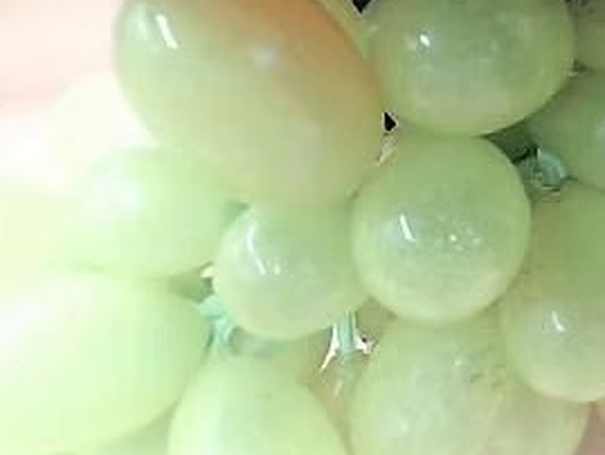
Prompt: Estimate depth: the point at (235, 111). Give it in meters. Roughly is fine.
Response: 0.07 m

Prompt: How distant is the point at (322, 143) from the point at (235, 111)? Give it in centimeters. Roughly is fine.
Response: 1 cm

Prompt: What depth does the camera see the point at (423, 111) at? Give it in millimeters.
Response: 78 mm

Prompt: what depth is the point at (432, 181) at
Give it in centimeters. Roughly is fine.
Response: 8 cm

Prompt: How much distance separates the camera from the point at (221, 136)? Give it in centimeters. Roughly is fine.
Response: 7 cm

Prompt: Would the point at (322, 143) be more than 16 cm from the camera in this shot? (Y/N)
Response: N

